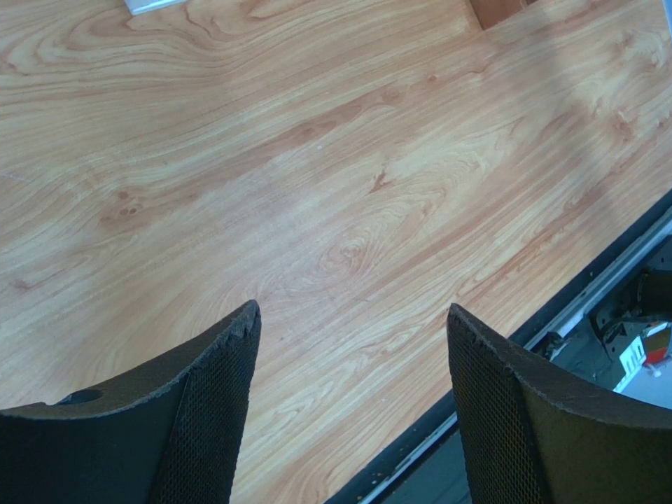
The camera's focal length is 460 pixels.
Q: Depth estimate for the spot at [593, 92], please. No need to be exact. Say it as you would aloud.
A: Fifty-one centimetres
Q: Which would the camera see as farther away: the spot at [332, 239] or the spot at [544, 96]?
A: The spot at [544, 96]
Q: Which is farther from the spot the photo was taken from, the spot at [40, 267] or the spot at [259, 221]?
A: The spot at [259, 221]
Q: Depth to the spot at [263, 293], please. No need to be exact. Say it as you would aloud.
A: Thirty-four centimetres
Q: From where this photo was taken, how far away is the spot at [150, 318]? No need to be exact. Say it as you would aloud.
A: Thirty-one centimetres
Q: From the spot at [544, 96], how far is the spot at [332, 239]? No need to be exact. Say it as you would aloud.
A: Twenty-nine centimetres
